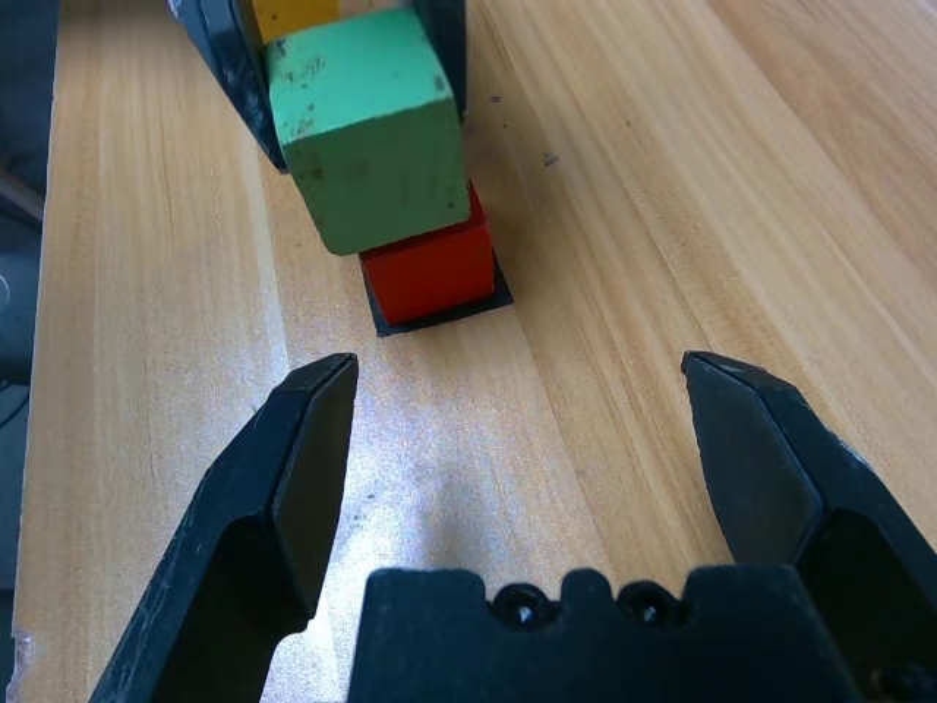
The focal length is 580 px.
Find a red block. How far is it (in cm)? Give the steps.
Pixel: (432, 273)
Endpoints: (370, 283), (491, 236)
Size in pixels = sqrt((491 - 370)**2 + (283 - 236)**2) = 130 px
Physical size ~ 4.0 cm
Depth = focal length * physical size / size in pixels = 580 * 4.0 / 130 = 17.8 cm
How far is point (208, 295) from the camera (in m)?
0.212
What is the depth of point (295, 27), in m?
0.248
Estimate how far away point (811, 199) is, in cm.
21.5
